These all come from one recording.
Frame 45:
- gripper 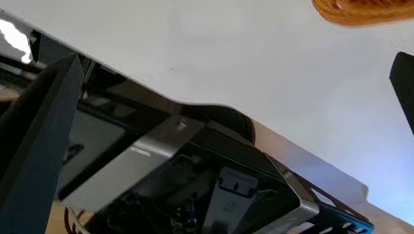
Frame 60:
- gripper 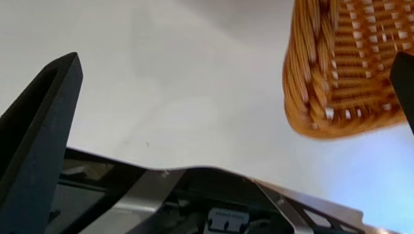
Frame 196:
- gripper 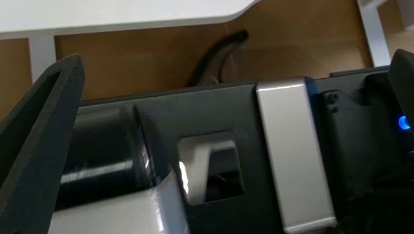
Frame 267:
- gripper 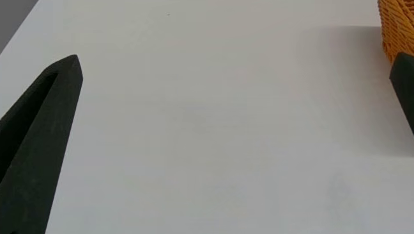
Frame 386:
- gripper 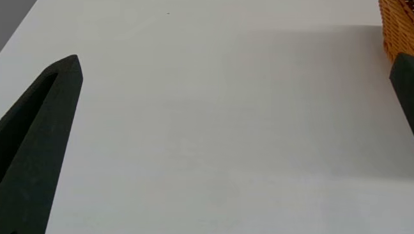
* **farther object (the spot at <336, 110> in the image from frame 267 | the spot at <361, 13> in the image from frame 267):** The spot at <361, 13> in the image from frame 267
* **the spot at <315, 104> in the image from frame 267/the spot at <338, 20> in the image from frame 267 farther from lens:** The spot at <338, 20> in the image from frame 267
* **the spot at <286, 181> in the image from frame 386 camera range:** 34.1 cm
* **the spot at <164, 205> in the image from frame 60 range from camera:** 45.4 cm
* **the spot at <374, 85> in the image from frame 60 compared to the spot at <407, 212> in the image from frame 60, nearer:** The spot at <374, 85> in the image from frame 60
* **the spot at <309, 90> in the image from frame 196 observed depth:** 41.6 cm
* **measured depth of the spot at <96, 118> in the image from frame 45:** 38.4 cm
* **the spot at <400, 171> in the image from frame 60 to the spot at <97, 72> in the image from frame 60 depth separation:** 25.5 cm
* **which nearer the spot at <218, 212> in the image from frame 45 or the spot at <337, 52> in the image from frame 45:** The spot at <337, 52> in the image from frame 45
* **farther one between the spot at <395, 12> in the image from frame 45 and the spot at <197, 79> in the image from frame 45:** The spot at <197, 79> in the image from frame 45
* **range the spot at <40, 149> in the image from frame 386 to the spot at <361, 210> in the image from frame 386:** 28.8 cm
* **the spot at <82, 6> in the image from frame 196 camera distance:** 36.7 cm
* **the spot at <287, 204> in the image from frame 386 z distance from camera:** 32.5 cm
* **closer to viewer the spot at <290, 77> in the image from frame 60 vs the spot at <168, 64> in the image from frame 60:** The spot at <290, 77> in the image from frame 60
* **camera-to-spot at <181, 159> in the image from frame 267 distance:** 35.6 cm
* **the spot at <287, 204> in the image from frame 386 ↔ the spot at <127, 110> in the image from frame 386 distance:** 17.1 cm
